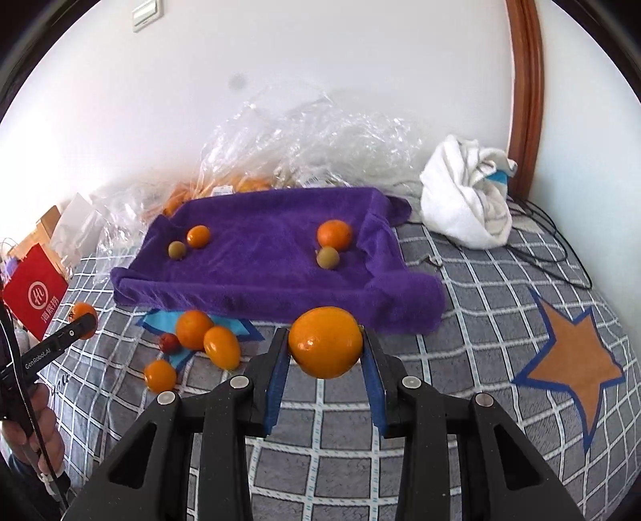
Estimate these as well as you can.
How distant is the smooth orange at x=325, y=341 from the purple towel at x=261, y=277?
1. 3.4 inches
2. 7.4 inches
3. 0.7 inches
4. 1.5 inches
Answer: 2.
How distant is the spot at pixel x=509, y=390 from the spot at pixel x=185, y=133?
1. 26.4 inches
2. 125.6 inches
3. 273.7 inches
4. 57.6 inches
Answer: 1.
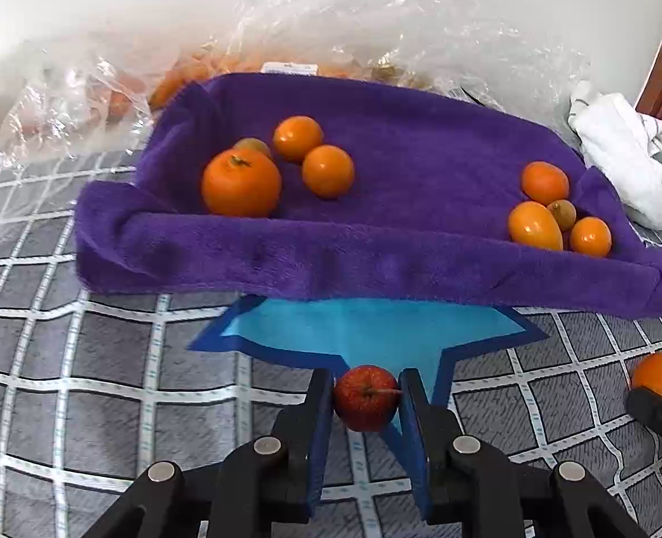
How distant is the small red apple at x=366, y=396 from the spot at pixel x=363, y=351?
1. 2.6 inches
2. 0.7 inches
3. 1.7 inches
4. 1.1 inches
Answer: 3.
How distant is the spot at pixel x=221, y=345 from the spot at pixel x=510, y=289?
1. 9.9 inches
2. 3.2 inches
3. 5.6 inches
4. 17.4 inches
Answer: 3.
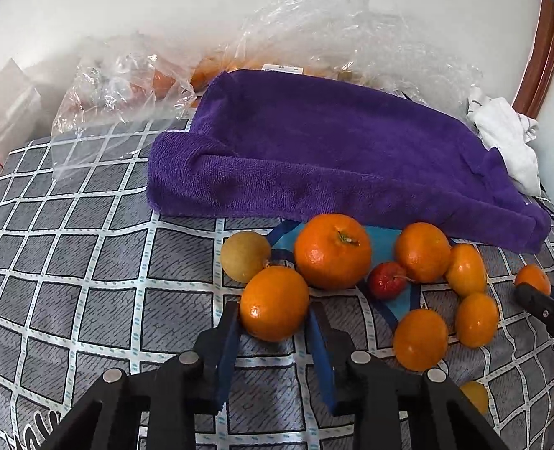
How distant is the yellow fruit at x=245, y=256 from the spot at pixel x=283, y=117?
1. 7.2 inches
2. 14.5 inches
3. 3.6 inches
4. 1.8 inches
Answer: 1.
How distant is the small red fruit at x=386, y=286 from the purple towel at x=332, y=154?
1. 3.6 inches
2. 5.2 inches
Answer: 2.
